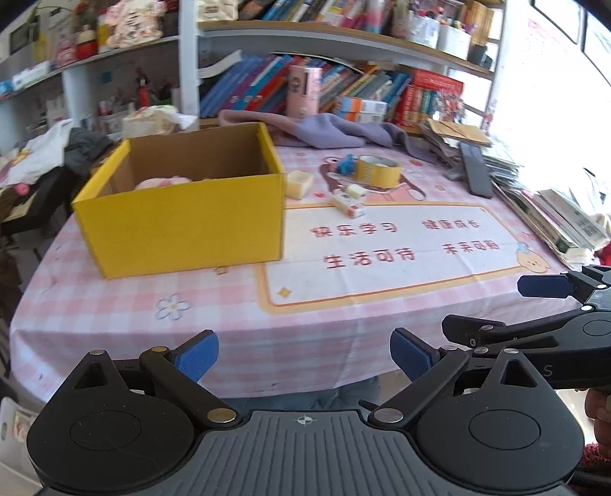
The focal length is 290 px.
- What's the 3D distance the surface at x=253, y=189 to the surface at x=316, y=227?
- ~15.8 cm
- What's the 3D distance the surface at x=387, y=236 to the surface at x=491, y=207?
- ~34.8 cm
- What's the 3D distance the surface at x=99, y=273 to the surface at x=323, y=301?
- ~30.2 cm
- The surface at x=387, y=236 closer than the surface at x=387, y=302? (yes/no)
- no
